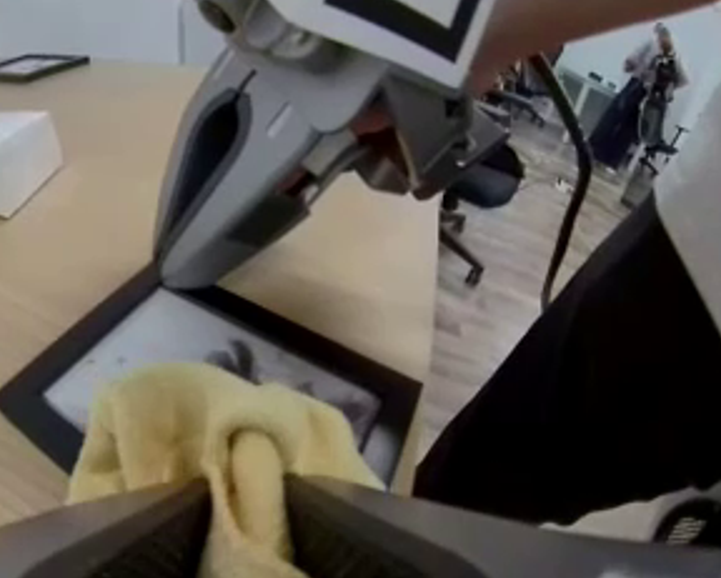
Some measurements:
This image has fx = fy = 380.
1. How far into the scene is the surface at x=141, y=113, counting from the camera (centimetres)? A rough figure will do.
Roughly 36 cm
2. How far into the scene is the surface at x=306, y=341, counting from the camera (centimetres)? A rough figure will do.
Roughly 18 cm
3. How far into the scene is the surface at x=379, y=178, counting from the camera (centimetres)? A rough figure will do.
Roughly 17 cm
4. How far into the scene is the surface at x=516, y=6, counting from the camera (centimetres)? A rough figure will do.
Roughly 12 cm
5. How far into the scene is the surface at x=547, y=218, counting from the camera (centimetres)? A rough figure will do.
Roughly 244 cm
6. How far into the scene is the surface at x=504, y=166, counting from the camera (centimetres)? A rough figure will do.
Roughly 158 cm
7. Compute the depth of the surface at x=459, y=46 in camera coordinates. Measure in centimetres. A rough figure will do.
Roughly 11 cm
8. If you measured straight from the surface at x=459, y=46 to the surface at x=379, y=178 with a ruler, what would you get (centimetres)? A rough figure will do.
Roughly 7 cm
